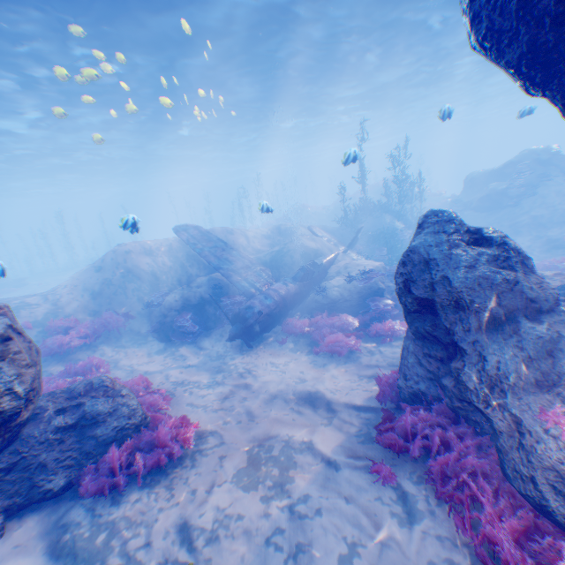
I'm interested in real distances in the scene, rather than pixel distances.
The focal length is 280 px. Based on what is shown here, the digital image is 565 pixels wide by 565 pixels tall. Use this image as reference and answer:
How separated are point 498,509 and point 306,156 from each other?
67.8m

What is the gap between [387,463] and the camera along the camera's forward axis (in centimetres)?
455

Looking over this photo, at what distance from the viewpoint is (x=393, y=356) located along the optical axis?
27.7 feet

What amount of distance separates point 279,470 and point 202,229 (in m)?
12.5

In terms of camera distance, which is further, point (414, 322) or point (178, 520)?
point (414, 322)

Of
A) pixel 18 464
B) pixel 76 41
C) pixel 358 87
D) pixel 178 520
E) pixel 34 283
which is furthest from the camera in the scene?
pixel 34 283

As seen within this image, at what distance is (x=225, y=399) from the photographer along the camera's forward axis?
7.56m

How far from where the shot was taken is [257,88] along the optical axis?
71.2ft

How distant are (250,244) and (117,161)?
30247mm

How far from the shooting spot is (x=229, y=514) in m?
4.23

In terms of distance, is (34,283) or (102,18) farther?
(34,283)

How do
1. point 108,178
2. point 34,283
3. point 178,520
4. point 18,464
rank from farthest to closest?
point 108,178
point 34,283
point 18,464
point 178,520

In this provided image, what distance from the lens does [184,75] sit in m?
17.7

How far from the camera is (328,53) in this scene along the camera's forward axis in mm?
18188

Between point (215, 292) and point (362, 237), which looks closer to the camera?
point (215, 292)

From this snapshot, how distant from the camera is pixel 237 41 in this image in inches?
597

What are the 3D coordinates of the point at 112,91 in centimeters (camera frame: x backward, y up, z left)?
(-1811, 1225, 1089)

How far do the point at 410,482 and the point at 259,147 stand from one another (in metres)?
47.1

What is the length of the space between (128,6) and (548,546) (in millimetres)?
18631

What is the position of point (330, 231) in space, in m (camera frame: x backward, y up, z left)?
(-20.45, 3.68, -3.48)

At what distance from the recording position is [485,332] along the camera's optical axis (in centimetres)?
420

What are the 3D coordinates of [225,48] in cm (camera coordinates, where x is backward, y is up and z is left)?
(-1562, 1292, 315)

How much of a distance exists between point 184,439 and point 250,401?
204cm
